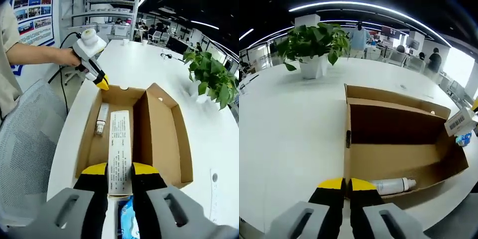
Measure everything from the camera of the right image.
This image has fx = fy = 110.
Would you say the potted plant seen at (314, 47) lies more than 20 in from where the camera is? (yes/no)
no

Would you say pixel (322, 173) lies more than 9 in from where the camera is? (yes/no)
no

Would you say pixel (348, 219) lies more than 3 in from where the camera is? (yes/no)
yes

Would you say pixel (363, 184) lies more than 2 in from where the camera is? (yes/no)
yes

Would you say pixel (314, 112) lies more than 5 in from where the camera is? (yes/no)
yes

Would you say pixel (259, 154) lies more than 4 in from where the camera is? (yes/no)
yes

